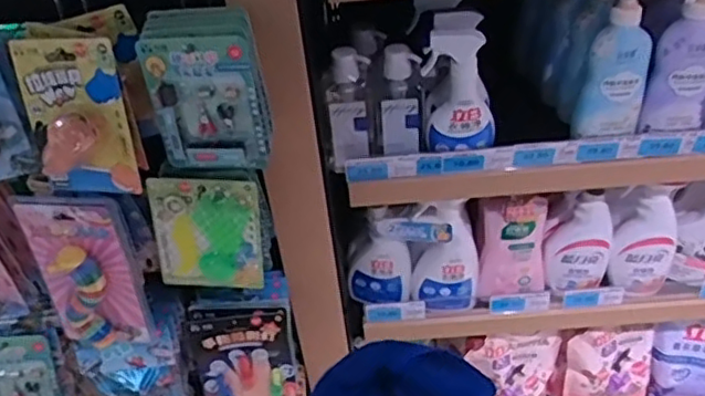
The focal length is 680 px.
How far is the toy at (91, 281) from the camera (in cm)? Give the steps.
Edges: (51, 196), (109, 346)
Physical size ≈ 18.7 cm
Size in the image = sqrt((109 - 51)^2 + (346 - 196)^2) = 161 px
Depth = focal length * physical size / size in the image = 680 * 18.7 / 161 = 79.0 cm
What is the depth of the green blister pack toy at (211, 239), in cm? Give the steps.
Edges: (154, 233), (261, 233)
Physical size ≈ 12.5 cm
Size in the image = 261 - 154 = 107 px
Depth = focal length * physical size / size in the image = 680 * 12.5 / 107 = 79.4 cm
